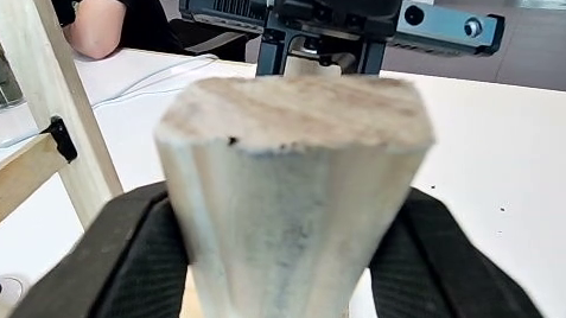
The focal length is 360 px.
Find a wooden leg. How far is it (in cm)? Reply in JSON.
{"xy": [42, 37], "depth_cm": 18.8}
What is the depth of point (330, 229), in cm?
6.9
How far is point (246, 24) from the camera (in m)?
0.175
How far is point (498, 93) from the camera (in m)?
0.540
